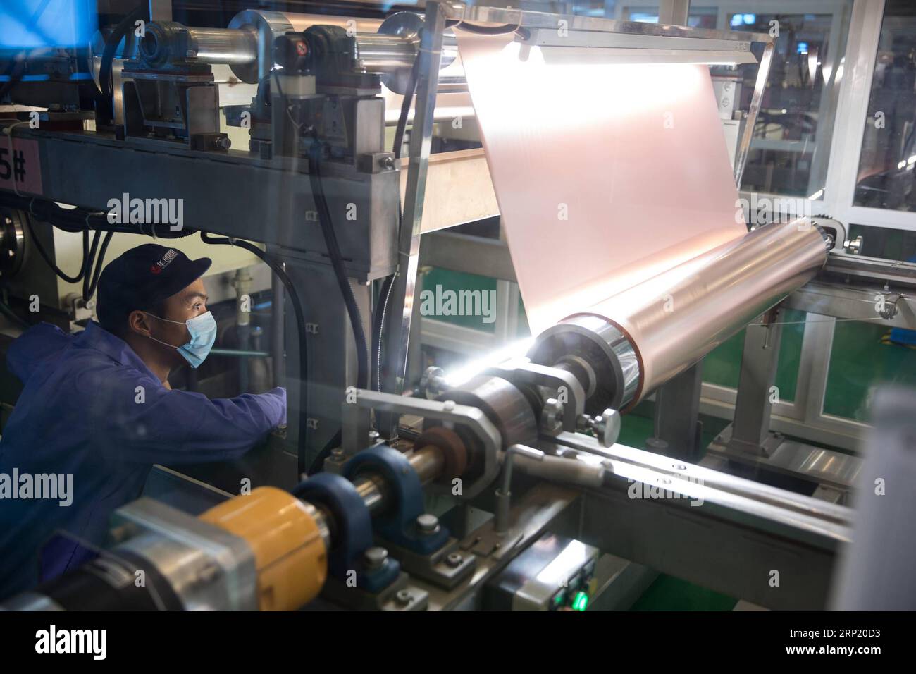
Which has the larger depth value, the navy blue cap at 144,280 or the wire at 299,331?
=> navy blue cap
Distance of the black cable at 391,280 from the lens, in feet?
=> 7.3
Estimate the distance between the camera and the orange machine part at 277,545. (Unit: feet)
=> 5.7
